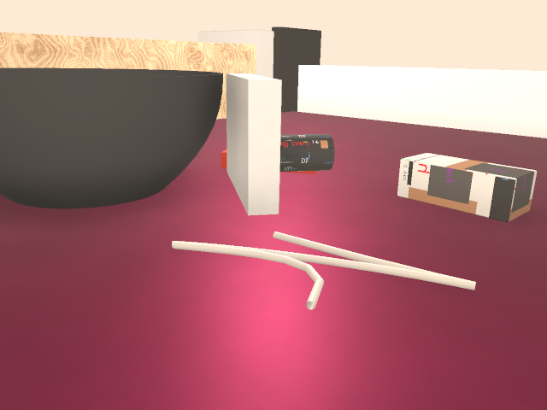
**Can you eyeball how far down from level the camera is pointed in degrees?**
17

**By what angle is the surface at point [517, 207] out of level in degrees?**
90

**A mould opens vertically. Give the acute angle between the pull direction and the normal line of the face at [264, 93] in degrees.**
90

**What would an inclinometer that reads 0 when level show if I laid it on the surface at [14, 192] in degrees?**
46

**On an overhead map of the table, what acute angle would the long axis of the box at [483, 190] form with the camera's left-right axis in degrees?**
46

